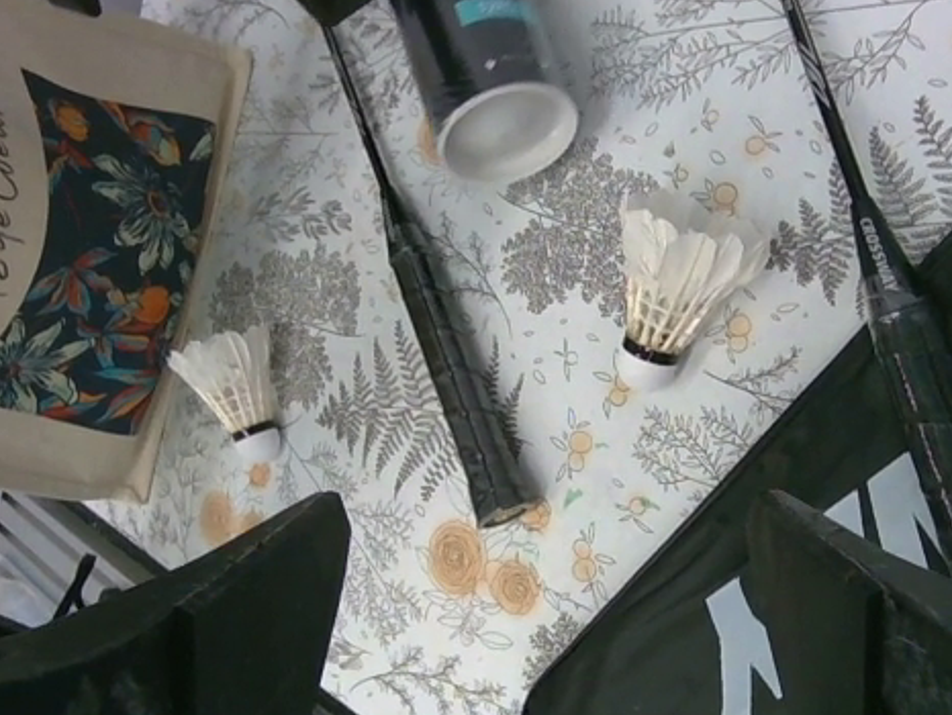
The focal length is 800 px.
1. If you listed the objects in the order a Hebrew reader scans a line, which comes last, the white round lid @ (509, 131) or the white shuttlecock @ (227, 366)?
1) the white round lid
2) the white shuttlecock
2) the white shuttlecock
2. If the white round lid @ (509, 131) were pushed straight away from the white shuttlecock @ (227, 366), which way would it move from the camera's view, left or right?
1) left
2) right
2) right
3. If the robot collected items in top-down order as shown in the photo, which of the white shuttlecock @ (227, 366) or the white round lid @ (509, 131) would be collected later?
1) the white shuttlecock
2) the white round lid
1) the white shuttlecock
